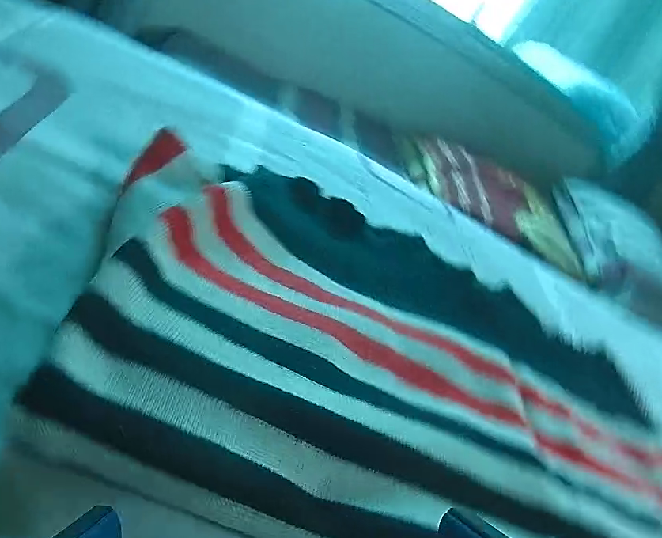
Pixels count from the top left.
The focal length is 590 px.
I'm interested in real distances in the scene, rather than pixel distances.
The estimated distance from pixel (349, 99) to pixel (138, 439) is 1.88 m.
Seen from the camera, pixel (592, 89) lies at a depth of 2.16 m.
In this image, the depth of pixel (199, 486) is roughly 0.16 m.
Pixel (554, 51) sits 2.07 m from the camera.
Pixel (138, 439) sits 0.16 m from the camera.
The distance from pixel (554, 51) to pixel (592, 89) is 0.24 m.
